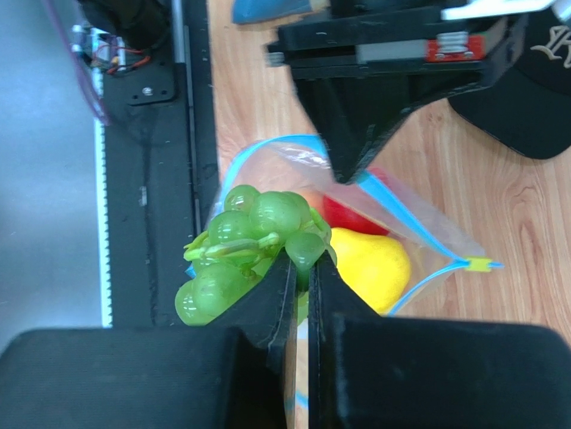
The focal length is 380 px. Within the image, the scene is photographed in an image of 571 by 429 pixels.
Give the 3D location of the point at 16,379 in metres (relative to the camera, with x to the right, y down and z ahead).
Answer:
(-0.022, 0.014, 0.033)

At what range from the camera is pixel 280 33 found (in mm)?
170

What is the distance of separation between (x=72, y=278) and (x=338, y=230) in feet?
1.23

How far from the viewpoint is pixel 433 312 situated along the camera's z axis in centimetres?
44.0

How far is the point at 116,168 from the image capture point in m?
0.52

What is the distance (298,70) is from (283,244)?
0.308 feet

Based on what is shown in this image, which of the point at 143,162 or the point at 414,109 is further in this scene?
the point at 143,162

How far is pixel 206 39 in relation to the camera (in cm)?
51.9

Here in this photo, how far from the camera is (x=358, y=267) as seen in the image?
0.33 m

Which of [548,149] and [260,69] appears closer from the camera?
[548,149]

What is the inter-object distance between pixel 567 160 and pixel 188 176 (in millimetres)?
460

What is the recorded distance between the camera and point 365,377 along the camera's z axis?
0.03m

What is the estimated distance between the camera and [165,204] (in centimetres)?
50.3

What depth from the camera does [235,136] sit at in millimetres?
499

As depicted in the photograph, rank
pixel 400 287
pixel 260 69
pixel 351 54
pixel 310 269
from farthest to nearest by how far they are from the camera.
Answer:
pixel 260 69 → pixel 400 287 → pixel 351 54 → pixel 310 269

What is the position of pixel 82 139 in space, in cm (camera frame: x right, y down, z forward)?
(-27.6, -10.3, 53.1)

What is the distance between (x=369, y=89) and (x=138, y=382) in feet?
0.59
